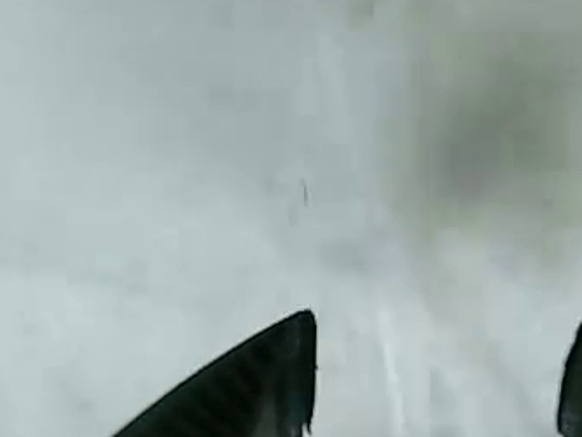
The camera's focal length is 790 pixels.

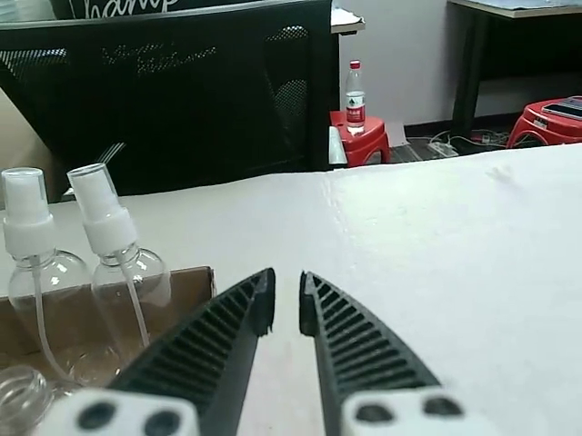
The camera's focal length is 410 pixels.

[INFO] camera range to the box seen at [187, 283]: 28.8 cm.
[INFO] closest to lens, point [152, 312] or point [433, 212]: Point [152, 312].
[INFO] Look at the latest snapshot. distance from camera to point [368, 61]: 228.3 cm.
